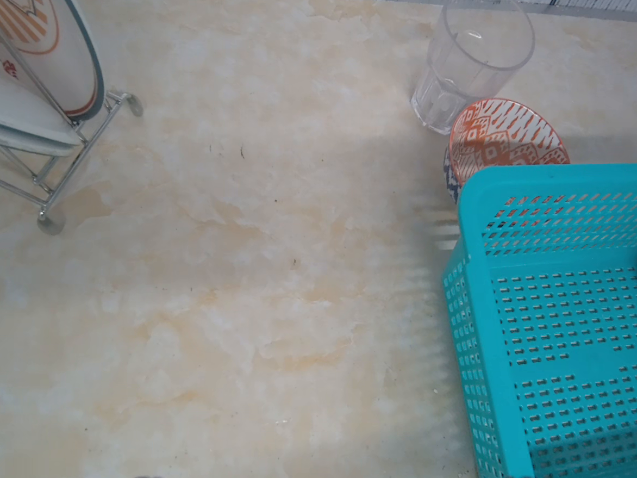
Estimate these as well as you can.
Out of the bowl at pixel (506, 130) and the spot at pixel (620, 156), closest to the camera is the bowl at pixel (506, 130).
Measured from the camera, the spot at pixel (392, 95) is 15in away.
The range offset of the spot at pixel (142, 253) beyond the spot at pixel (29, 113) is 4in.
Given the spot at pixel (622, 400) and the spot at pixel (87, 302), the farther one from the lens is the spot at pixel (622, 400).
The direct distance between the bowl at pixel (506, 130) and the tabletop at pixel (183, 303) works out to 12in.
